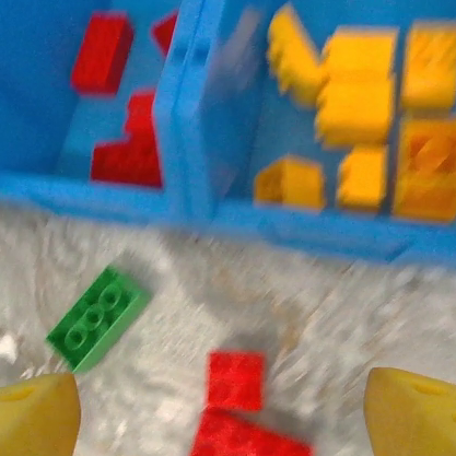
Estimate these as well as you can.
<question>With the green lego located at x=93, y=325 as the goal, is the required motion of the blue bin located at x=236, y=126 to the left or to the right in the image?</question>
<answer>Left.</answer>
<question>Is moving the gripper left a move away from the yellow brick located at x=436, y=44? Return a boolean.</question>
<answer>True</answer>
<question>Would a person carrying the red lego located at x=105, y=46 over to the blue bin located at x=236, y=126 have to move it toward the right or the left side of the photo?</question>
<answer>Right.</answer>
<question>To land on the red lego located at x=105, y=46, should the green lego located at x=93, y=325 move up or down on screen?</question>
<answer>Up.</answer>
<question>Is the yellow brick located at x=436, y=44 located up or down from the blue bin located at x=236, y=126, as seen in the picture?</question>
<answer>Up.</answer>
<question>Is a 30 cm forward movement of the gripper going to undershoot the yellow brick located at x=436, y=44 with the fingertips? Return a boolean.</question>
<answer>False</answer>
